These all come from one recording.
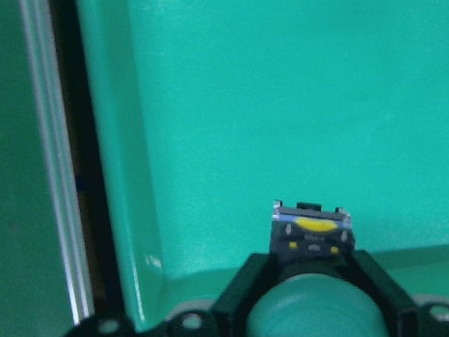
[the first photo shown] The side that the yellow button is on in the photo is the right.
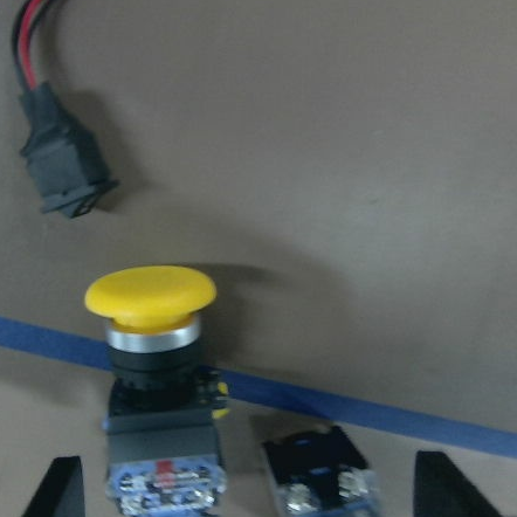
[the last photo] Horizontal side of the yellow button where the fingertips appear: right
